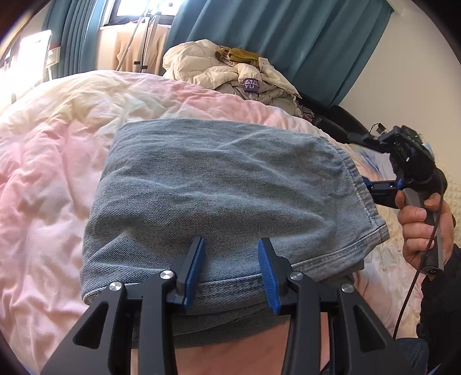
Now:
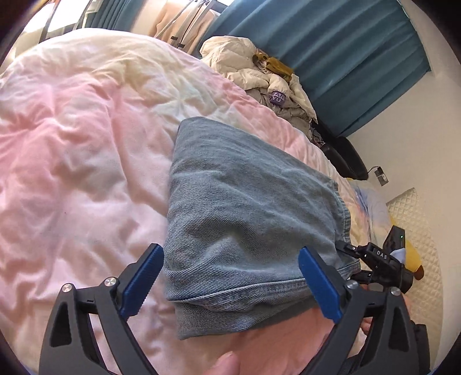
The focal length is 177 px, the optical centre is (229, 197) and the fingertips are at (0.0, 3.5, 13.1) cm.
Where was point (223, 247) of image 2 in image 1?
[112, 244]
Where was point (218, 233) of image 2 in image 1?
[116, 231]
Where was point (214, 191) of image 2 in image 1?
[113, 187]
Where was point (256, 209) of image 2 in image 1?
[160, 195]
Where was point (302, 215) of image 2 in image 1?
[257, 188]
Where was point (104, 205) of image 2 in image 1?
[53, 227]
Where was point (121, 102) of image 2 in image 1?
[69, 137]
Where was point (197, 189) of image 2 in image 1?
[100, 190]
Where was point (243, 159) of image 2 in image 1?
[159, 145]
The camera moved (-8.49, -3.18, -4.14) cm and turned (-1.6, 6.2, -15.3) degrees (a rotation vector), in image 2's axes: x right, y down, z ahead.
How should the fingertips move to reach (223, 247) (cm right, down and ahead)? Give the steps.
In image 1: (112, 244)
Lens distortion: too large to triangulate
Depth: about 12.5 cm
Right of the camera = (x - centre x) * depth / focal length = (223 - 229) * 12.5 / 177 = -0.4 cm
Down from the camera = (y - centre y) * depth / focal length = (247 - 197) * 12.5 / 177 = 3.5 cm
Offset = (right, down, depth) - fingertips = (-0.4, 3.5, 12.5) - (0.0, 3.5, 13.1) = (-0.4, 0.0, -0.6) cm
Between the fingers? yes
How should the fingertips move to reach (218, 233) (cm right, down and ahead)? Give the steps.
In image 1: (116, 231)
Lens distortion: too large to triangulate
Depth: about 13.0 cm
Right of the camera = (x - centre x) * depth / focal length = (218 - 229) * 13.0 / 177 = -0.8 cm
Down from the camera = (y - centre y) * depth / focal length = (233 - 197) * 13.0 / 177 = 2.6 cm
Offset = (right, down, depth) - fingertips = (-0.8, 2.6, 13.0) - (0.0, 3.5, 13.1) = (-0.8, -0.9, -0.1) cm
Between the fingers? yes
